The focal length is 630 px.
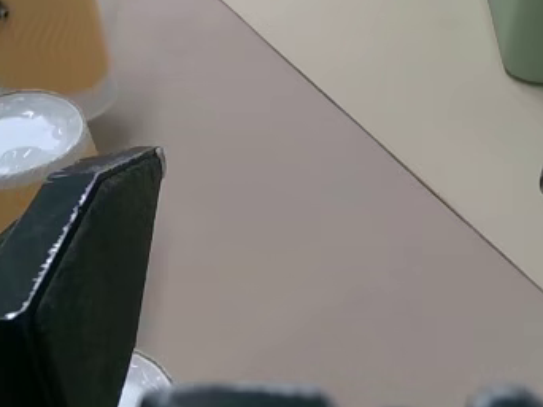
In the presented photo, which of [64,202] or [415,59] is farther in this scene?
[415,59]

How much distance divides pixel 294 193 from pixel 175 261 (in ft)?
0.248

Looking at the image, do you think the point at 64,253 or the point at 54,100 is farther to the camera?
the point at 54,100

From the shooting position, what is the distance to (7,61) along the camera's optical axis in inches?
11.91

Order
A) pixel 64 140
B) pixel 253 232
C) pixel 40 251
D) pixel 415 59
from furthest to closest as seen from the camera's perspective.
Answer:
pixel 415 59 > pixel 253 232 > pixel 64 140 > pixel 40 251

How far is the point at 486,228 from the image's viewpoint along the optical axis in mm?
327

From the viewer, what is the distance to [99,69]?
332mm

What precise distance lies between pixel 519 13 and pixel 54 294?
38.6 cm

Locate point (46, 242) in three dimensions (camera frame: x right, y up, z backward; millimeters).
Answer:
(-23, -4, -67)

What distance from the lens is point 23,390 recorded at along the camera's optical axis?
64mm

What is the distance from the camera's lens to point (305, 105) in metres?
0.398

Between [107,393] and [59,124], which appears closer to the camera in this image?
[107,393]

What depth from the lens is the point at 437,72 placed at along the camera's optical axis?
429mm

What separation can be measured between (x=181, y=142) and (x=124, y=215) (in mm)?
290

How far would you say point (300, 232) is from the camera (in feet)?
1.060

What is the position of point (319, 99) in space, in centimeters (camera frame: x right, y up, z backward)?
(3.2, 6.8, -40.3)

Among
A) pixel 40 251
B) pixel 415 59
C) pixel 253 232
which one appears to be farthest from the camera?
pixel 415 59

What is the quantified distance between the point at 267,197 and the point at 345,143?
66 millimetres

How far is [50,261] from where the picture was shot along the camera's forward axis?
6.5 centimetres

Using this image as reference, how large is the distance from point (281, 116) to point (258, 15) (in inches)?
5.00

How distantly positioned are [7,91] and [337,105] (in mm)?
195

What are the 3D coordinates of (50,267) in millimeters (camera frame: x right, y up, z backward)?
(-22, -6, -64)

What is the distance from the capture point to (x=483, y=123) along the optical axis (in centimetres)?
38.8
